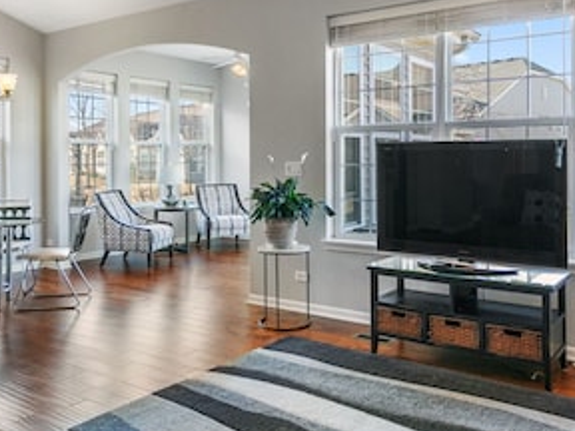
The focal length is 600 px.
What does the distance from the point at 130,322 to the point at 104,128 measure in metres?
3.75

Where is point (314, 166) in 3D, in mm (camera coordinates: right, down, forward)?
(212, -394, 4719)

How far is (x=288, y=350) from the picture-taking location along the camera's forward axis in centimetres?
393

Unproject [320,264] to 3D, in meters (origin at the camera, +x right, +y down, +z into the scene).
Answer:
(0.26, 0.37, 4.77)

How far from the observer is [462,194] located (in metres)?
3.77

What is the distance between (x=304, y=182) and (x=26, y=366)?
7.55 feet

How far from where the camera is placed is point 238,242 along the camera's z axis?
8.90 m

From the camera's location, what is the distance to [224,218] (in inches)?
327

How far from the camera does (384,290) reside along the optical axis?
14.5ft

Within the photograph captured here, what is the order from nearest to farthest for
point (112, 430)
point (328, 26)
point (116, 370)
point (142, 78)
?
point (112, 430)
point (116, 370)
point (328, 26)
point (142, 78)

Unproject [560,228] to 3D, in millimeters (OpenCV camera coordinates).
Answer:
(1535, 64, 3419)

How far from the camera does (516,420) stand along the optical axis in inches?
116

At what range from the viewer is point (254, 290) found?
17.2 feet

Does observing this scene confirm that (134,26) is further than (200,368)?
Yes

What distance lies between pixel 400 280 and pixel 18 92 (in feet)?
16.0

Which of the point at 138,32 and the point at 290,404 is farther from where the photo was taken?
the point at 138,32

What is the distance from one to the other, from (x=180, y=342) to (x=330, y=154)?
177 centimetres

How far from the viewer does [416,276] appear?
371 centimetres

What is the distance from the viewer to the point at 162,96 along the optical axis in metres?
8.42

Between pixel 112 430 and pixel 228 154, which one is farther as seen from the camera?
pixel 228 154

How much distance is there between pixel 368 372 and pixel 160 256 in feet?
15.6

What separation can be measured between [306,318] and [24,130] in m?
4.05

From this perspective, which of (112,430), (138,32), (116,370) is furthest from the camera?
(138,32)
